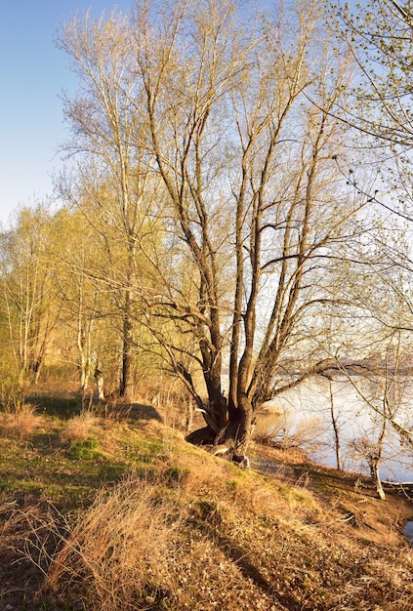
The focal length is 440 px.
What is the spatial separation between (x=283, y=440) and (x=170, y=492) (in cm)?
1172

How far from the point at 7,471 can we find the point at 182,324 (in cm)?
659

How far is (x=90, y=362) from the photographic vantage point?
18719mm

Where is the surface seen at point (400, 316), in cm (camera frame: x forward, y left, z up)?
(622, -272, -16)

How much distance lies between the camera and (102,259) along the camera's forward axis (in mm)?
14820

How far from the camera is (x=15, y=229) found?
24438mm

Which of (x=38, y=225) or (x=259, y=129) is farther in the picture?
(x=38, y=225)

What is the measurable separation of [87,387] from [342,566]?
50.5ft

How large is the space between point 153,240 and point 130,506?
8.19 m

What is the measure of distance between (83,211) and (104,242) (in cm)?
140

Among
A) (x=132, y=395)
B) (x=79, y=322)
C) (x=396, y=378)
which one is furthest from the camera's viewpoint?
(x=79, y=322)

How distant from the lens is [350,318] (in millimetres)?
9844

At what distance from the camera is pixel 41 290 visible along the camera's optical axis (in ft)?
77.6

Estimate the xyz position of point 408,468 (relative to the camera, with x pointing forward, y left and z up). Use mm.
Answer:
(13102, -5956, -4820)

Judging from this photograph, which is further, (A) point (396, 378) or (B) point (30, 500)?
(A) point (396, 378)

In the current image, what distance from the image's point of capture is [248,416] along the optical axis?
10.9 m

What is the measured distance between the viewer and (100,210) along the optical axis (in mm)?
13172

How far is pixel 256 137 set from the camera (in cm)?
1105

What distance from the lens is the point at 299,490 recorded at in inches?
393

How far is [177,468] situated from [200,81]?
8.48 metres

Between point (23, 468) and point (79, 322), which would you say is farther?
point (79, 322)

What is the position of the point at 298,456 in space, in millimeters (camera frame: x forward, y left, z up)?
(16688, -3445, -5662)

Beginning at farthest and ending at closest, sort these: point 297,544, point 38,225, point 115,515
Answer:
point 38,225, point 297,544, point 115,515
